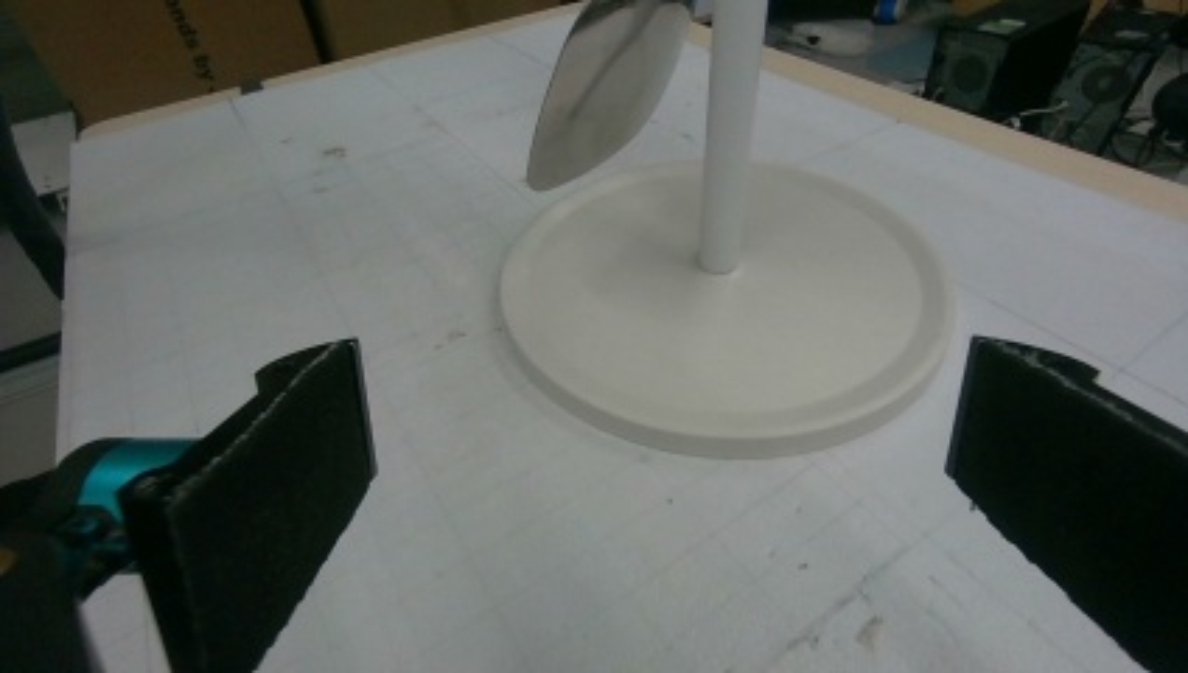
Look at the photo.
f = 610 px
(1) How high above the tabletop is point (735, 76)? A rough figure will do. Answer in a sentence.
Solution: Its height is 4 in.
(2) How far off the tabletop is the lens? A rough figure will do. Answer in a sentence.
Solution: The camera is at 7 in.
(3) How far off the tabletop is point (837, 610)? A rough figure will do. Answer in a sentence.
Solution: It's 0 in up.
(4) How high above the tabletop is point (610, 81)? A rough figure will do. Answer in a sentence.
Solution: It's 4 in up.
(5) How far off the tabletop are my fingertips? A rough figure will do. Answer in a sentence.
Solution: I'd estimate 4 in.
